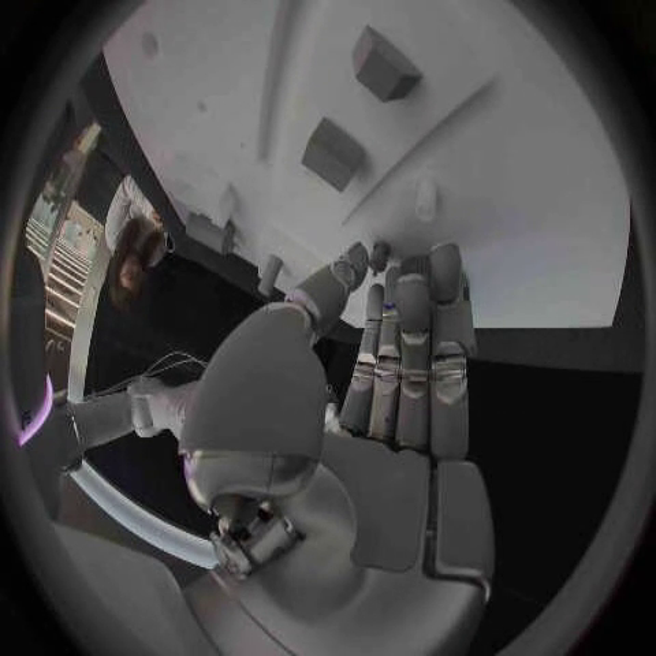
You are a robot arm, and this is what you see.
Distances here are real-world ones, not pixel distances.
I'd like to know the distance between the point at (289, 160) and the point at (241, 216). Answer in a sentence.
The distance is about 0.112 m.
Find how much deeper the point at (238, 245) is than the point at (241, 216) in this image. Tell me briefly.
Roughly 0.083 m farther from the camera.
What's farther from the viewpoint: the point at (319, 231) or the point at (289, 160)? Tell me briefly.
Farther: the point at (319, 231)
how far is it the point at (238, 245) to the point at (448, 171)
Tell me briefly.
Estimated: 0.280 m.
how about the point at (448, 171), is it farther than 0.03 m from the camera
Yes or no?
yes
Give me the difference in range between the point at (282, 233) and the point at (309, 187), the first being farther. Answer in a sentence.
The point at (282, 233) is 0.062 m farther back.
